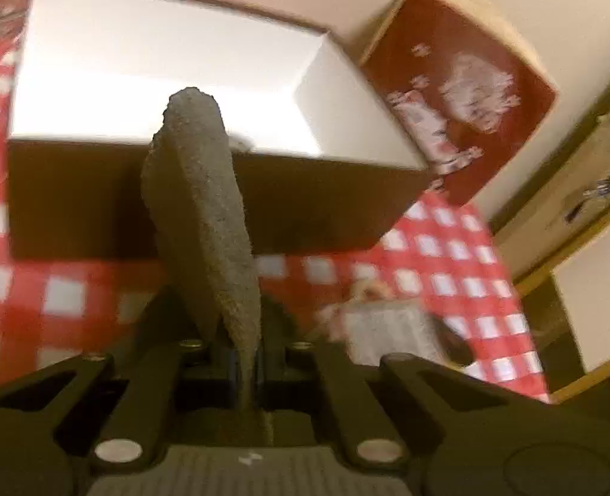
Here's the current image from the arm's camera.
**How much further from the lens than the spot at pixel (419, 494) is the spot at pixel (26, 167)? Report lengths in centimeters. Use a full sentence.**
The depth offset of the spot at pixel (26, 167) relative to the spot at pixel (419, 494) is 14.6cm.

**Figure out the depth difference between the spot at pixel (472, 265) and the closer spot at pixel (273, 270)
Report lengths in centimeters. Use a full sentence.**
Subtracting the depth of the spot at pixel (273, 270) from that of the spot at pixel (472, 265) gives 15.8cm.

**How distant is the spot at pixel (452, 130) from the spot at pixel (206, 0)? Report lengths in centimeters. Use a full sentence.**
A straight line from the spot at pixel (206, 0) to the spot at pixel (452, 130) would be 33.7cm long.

